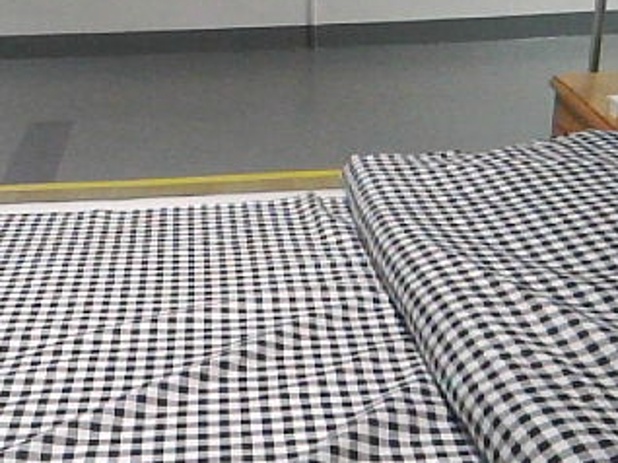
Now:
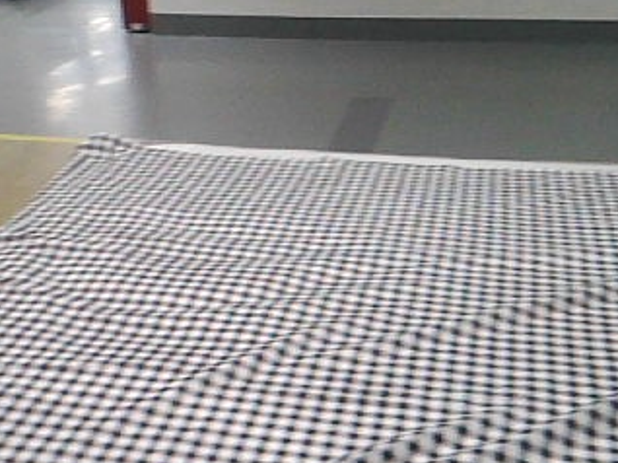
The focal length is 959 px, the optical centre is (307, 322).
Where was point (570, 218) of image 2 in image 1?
[228, 261]
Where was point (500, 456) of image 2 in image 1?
out of view
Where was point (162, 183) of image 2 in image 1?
out of view
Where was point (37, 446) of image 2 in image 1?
out of view
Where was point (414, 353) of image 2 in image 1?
[45, 462]
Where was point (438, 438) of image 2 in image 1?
out of view
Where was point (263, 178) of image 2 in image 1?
out of view
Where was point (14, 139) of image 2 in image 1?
out of view
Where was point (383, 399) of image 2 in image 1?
out of view
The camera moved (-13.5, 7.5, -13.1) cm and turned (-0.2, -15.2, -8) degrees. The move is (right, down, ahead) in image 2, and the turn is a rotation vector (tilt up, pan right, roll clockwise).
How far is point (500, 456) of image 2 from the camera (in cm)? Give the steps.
In image 1: out of view, so can't triangulate
Estimated depth ~ 88.6 cm
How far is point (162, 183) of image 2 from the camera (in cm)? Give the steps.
In image 1: out of view, so can't triangulate
Estimated depth ~ 157.8 cm
